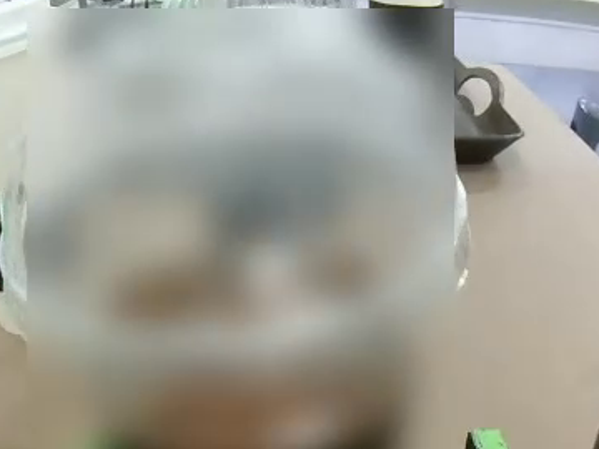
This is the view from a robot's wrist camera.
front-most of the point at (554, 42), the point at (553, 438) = point at (553, 438)
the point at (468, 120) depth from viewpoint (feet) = 1.8
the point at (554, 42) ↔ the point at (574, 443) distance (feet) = 15.3
